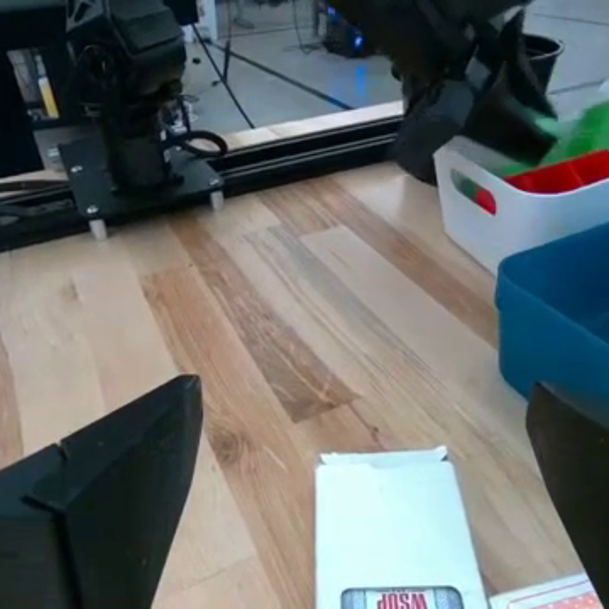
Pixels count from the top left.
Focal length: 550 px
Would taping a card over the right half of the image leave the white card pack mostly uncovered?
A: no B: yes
A: no
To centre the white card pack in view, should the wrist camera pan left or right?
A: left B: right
B: right
